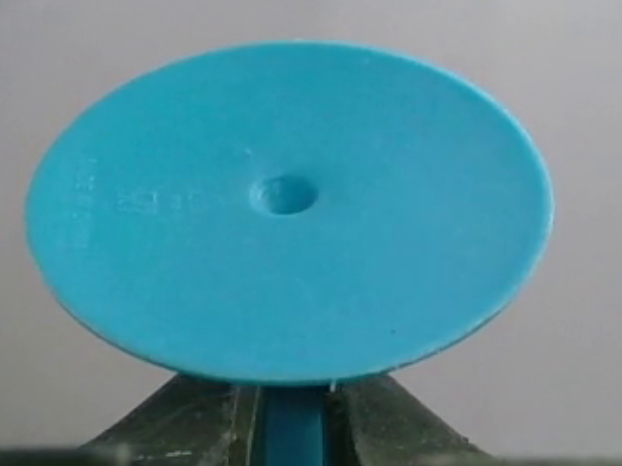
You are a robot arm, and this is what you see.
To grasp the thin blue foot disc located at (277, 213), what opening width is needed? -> Roughly 0.07 m
